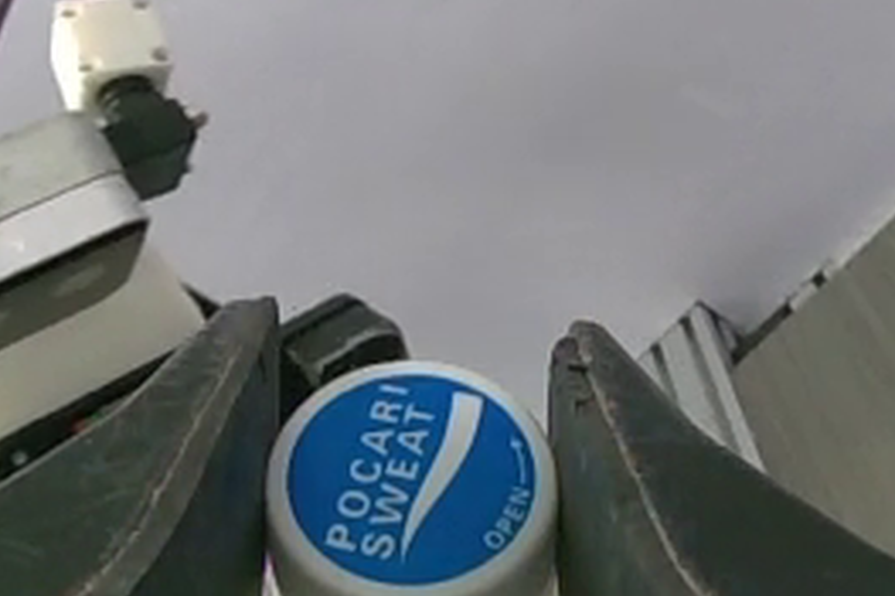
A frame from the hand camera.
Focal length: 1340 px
Width of the blue-white label at (413, 471) greater than 4 cm?
nope

Give the depth of the blue-white label at (413, 471) relative to the camera.
12.8 cm

